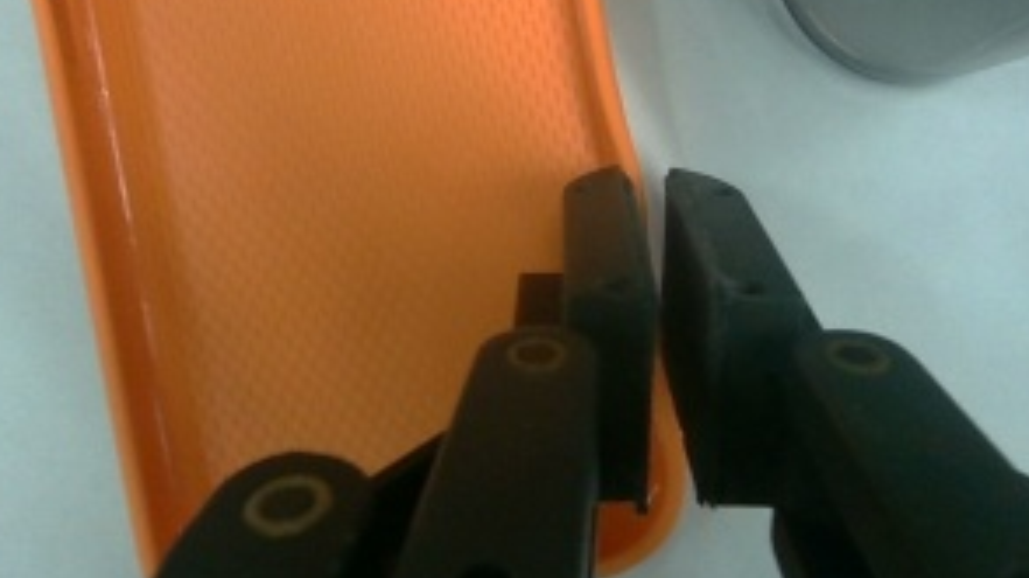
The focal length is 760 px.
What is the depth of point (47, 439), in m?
0.11
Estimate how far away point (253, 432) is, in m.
0.10
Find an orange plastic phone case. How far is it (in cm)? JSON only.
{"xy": [337, 110], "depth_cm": 11.2}
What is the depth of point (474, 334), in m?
0.10
